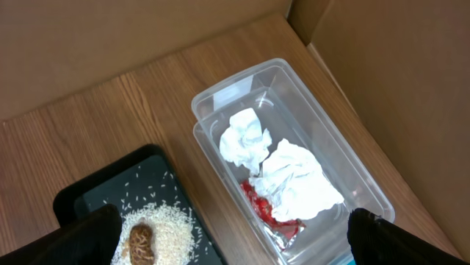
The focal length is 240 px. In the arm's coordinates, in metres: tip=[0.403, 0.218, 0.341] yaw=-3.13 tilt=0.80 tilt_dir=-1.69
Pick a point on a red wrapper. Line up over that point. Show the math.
Red wrapper: at (266, 210)
Spot straight below the gripper: (208, 216)
Error right in the image ≈ 0.096 m
Error up in the image ≈ 0.010 m
Image right, in the arm's axes = (cos(yaw), sin(yaw)) = (cos(-3.13), sin(-3.13)) = (-1.000, -0.012)
Image up, in the arm's axes = (-sin(yaw), cos(yaw)) = (0.012, -1.000)
Move = error right × image right + error up × image up = 0.096 × (-1.000, -0.012) + 0.010 × (0.012, -1.000) = (-0.096, -0.011) m
Goal = tip + move = (0.403, 0.218) + (-0.096, -0.011) = (0.307, 0.207) m
Length of the move = √((-0.096)² + (-0.011)²) = 0.097 m
Lined up before the move (within 0.02 m)? 0.097 ≥ 0.02, so no
